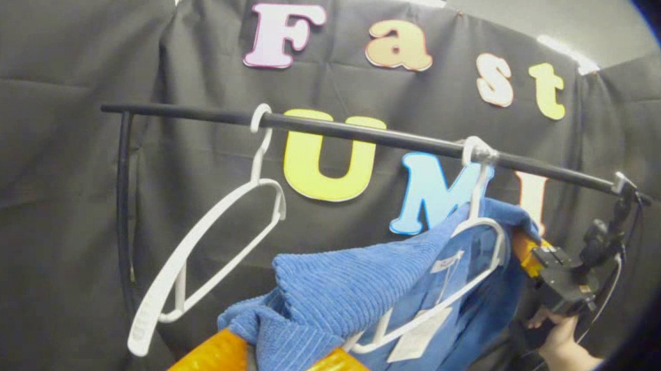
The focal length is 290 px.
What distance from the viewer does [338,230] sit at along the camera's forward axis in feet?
2.888

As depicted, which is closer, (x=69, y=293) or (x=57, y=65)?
(x=57, y=65)

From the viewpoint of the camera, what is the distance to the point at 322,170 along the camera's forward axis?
89.0cm

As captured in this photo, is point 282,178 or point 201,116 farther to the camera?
point 282,178

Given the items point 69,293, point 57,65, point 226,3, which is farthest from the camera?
point 226,3

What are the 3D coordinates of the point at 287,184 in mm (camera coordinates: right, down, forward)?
(-135, -4, 877)

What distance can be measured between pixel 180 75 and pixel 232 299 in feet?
3.122

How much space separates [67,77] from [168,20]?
1.835 ft

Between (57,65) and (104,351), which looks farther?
(104,351)

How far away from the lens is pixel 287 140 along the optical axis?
87.5cm

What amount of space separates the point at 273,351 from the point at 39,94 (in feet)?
3.054

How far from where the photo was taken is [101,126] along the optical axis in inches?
26.54

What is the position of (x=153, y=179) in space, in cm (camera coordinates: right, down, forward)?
(-60.8, -1.8, 83.9)

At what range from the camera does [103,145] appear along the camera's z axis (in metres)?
0.692

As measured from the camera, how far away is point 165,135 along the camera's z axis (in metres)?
0.830

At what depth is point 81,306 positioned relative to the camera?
1.940ft

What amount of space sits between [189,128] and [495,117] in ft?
3.601

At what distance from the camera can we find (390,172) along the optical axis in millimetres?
890

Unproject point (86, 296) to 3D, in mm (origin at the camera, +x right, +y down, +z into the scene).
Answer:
(-786, 460, 615)

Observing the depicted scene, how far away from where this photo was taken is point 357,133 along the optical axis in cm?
30.0

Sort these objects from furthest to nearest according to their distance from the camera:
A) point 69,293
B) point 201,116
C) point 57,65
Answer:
point 69,293
point 57,65
point 201,116

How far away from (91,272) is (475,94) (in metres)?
1.532

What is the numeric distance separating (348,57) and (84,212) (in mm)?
1077
